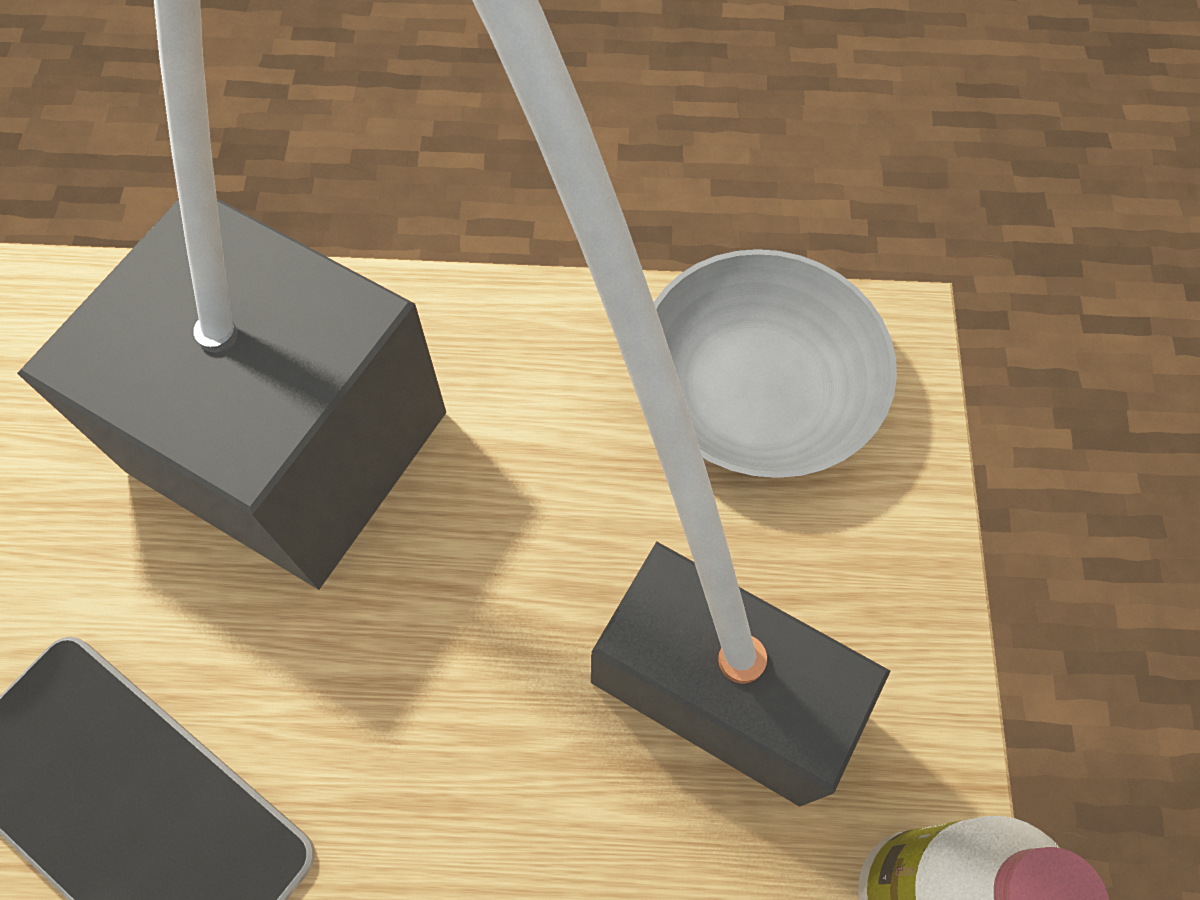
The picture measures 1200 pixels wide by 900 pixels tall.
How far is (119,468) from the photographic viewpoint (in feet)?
1.639

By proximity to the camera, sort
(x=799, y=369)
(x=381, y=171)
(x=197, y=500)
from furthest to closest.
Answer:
1. (x=381, y=171)
2. (x=799, y=369)
3. (x=197, y=500)

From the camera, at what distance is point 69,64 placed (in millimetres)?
1540

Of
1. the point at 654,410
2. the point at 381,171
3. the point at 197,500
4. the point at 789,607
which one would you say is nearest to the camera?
the point at 654,410

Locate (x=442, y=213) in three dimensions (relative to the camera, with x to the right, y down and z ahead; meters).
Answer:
(-0.225, -0.337, 1.439)

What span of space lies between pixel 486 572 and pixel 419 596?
0.033 meters

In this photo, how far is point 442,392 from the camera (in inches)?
20.43

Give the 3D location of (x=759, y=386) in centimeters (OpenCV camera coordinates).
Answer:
(8.2, -3.3, 51.8)

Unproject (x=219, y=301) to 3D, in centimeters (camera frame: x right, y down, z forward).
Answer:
(-14.6, -5.7, 38.6)

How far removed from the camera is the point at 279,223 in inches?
56.23

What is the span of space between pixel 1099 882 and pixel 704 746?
0.561ft

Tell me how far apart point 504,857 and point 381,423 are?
7.65 inches

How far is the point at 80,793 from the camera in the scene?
0.431 metres

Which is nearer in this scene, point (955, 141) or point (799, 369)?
point (799, 369)

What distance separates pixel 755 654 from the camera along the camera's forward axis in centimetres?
38.9

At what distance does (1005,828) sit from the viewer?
0.341 metres

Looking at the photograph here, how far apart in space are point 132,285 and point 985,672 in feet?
1.348

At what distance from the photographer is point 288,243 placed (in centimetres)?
42.6

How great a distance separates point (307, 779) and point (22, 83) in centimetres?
148.6

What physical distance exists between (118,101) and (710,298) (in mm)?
1334

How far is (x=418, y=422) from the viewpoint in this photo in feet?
1.589

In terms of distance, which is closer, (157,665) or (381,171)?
(157,665)

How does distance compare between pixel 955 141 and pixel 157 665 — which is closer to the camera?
pixel 157 665
